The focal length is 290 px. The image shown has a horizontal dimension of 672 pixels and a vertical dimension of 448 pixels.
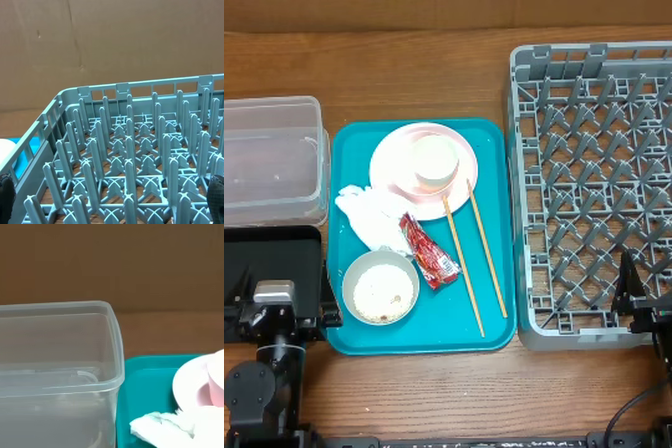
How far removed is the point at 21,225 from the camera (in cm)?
54.9

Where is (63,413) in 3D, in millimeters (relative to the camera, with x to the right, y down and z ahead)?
(-43, 68, 252)

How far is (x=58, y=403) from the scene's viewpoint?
0.243 meters

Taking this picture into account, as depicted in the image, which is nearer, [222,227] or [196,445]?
[196,445]

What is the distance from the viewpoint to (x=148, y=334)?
54.2 centimetres

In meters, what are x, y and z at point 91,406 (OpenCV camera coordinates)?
(-0.018, 0.061, 0.249)

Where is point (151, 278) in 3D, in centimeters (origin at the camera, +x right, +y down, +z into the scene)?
(7.8, -11.4, 59.5)

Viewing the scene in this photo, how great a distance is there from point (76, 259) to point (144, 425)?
1.263ft

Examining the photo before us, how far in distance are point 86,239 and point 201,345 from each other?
0.943 ft

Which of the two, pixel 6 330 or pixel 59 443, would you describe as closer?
pixel 59 443

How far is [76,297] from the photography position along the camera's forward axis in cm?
61.6

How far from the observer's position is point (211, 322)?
57.7 cm

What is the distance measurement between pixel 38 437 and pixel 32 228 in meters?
0.421

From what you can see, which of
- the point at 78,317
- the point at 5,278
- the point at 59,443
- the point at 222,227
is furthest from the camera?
the point at 5,278

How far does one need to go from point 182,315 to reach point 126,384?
26.9cm

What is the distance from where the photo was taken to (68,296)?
615mm

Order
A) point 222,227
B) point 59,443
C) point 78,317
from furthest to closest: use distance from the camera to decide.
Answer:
point 222,227 > point 78,317 > point 59,443

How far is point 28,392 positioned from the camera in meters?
0.225

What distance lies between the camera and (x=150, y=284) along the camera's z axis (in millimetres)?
601

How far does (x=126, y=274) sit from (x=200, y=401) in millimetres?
324

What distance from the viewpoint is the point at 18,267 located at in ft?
1.924

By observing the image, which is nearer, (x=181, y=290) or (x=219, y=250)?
(x=219, y=250)

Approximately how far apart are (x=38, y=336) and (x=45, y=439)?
161mm
